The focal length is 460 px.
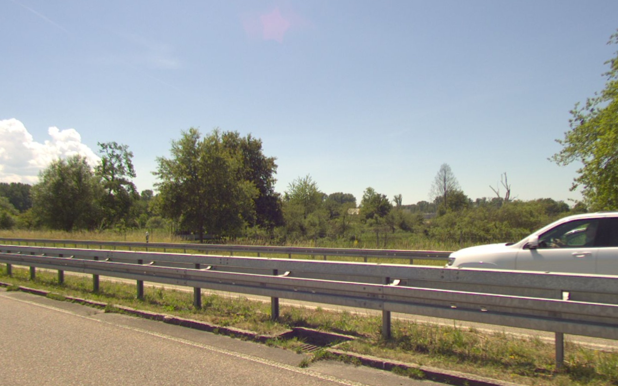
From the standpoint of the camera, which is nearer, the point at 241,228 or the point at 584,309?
the point at 584,309

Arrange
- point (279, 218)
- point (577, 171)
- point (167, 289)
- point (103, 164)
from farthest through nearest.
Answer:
point (103, 164) → point (279, 218) → point (577, 171) → point (167, 289)

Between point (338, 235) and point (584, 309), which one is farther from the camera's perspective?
point (338, 235)

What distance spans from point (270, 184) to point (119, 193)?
2906cm

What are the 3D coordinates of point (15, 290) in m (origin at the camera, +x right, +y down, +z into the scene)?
(-7.36, 2.38, 11.44)

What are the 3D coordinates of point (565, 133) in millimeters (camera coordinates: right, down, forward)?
(12538, -2819, 22835)

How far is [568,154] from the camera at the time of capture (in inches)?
930

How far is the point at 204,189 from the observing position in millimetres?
42693

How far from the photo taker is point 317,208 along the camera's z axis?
231 ft

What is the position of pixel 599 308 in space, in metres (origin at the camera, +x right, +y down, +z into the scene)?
(2.63, 1.02, 4.13)

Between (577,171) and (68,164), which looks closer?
(577,171)

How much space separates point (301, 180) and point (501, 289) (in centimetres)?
6714

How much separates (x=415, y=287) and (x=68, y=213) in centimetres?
6264

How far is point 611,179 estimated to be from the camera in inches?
820

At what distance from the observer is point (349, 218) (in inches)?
2559

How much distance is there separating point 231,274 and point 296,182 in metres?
65.8

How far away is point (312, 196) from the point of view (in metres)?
73.3

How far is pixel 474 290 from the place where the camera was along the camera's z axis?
546cm

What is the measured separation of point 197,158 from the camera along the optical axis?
3900cm

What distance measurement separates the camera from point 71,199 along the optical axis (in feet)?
201

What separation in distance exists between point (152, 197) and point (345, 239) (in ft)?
93.6

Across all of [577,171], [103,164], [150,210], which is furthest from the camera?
[103,164]

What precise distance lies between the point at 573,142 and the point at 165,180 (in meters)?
29.0
